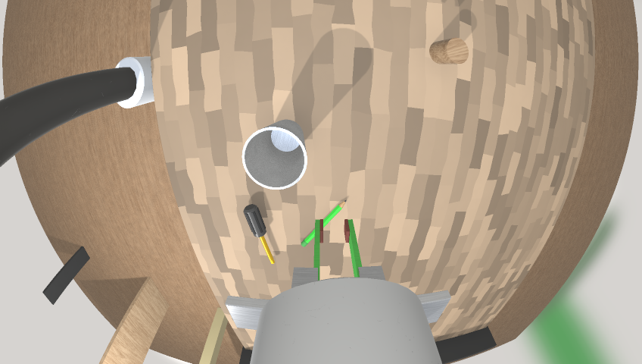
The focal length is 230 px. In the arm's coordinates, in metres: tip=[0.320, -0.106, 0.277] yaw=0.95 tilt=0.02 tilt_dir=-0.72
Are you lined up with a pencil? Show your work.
Pencil: pixel (325, 222)
Going straight down, the gripper lands at: (327, 147)
Error right in the picture ≈ -0.001 m
Error up in the picture ≈ -0.130 m
Picture right, in the arm's axes = (cos(yaw), sin(yaw)) = (cos(0.95), sin(0.95)) = (0.582, 0.813)
Picture up, in the arm's axes = (-sin(yaw), cos(yaw)) = (-0.813, 0.582)
Move = error right · picture right + error up · picture up = -0.001 · (0.582, 0.813) + (-0.130) · (-0.813, 0.582) = (0.105, -0.076) m
Target = tip + move = (0.320, -0.106) + (0.105, -0.076) = (0.425, -0.182) m
Distance to move = √(0.105² + (-0.076)²) = 0.130 m
Lined up (within 0.02 m)? 0.130 ≥ 0.02, so no
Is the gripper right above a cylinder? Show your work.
Cylinder: pixel (449, 51)
Going straight down, the gripper lands at: (327, 147)
Error right in the picture ≈ 0.152 m
Error up in the picture ≈ 0.153 m
Picture right, in the arm's axes = (cos(yaw), sin(yaw)) = (cos(0.95), sin(0.95)) = (0.582, 0.813)
Picture up, in the arm's axes = (-sin(yaw), cos(yaw)) = (-0.813, 0.582)
Move = error right · picture right + error up · picture up = 0.152 · (0.582, 0.813) + 0.153 · (-0.813, 0.582) = (-0.036, 0.213) m
Target = tip + move = (0.320, -0.106) + (-0.036, 0.213) = (0.284, 0.107) m
Distance to move = √((-0.036)² + 0.213²) = 0.216 m
Lined up (within 0.02 m)? 0.216 ≥ 0.02, so no
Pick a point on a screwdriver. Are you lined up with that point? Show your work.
Screwdriver: pixel (257, 227)
Going straight down, the gripper lands at: (327, 147)
Error right in the picture ≈ -0.116 m
Error up in the picture ≈ -0.131 m
Picture right, in the arm's axes = (cos(yaw), sin(yaw)) = (cos(0.95), sin(0.95)) = (0.582, 0.813)
Picture up, in the arm's axes = (-sin(yaw), cos(yaw)) = (-0.813, 0.582)
Move = error right · picture right + error up · picture up = -0.116 · (0.582, 0.813) + (-0.131) · (-0.813, 0.582) = (0.039, -0.171) m
Target = tip + move = (0.320, -0.106) + (0.039, -0.171) = (0.359, -0.277) m
Distance to move = √(0.039² + (-0.171)²) = 0.175 m
Lined up (within 0.02 m)? 0.175 ≥ 0.02, so no
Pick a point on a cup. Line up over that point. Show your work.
Cup: pixel (275, 155)
Going straight down, the gripper lands at: (327, 147)
Error right in the picture ≈ -0.073 m
Error up in the picture ≈ -0.004 m
Picture right, in the arm's axes = (cos(yaw), sin(yaw)) = (cos(0.95), sin(0.95)) = (0.582, 0.813)
Picture up, in the arm's axes = (-sin(yaw), cos(yaw)) = (-0.813, 0.582)
Move = error right · picture right + error up · picture up = -0.073 · (0.582, 0.813) + (-0.004) · (-0.813, 0.582) = (-0.039, -0.062) m
Target = tip + move = (0.320, -0.106) + (-0.039, -0.062) = (0.281, -0.168) m
Distance to move = √((-0.039)² + (-0.062)²) = 0.073 m
Already lined up (within 0.02 m)? 0.073 ≥ 0.02, so no
